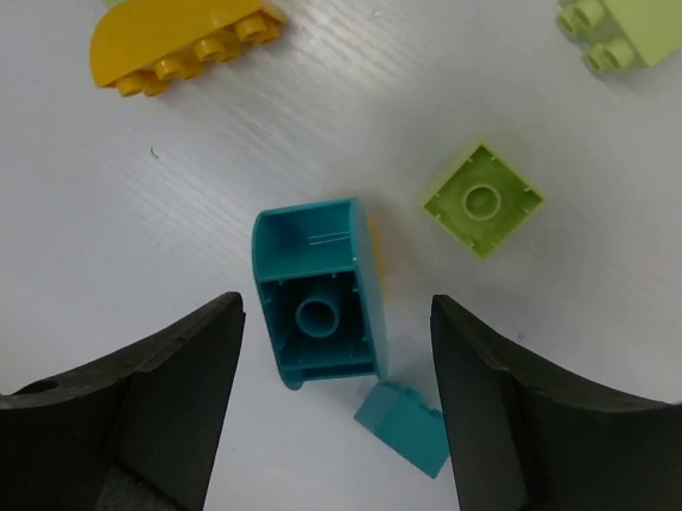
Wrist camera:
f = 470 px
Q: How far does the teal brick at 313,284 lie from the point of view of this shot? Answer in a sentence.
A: The camera sees the teal brick at 313,284 at a depth of 14.6 centimeters.
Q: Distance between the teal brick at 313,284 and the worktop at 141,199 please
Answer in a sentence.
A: The straight-line distance between the teal brick at 313,284 and the worktop at 141,199 is 10.1 centimeters.
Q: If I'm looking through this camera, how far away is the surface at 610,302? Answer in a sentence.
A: Measured from the camera, the surface at 610,302 is 18.8 centimeters away.
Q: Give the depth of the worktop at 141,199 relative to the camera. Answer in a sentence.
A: The range from the camera to the worktop at 141,199 is 20.2 centimeters.
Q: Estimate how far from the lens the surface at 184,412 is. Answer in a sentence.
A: From the viewpoint of this photo, the surface at 184,412 is 10.3 centimeters away.
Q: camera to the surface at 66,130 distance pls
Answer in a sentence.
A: Seen from the camera, the surface at 66,130 lies at a depth of 19.7 centimeters.
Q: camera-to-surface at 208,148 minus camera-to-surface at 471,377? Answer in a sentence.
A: The additional distance from the camera to the surface at 208,148, beyond the surface at 471,377, is 9.4 centimeters.
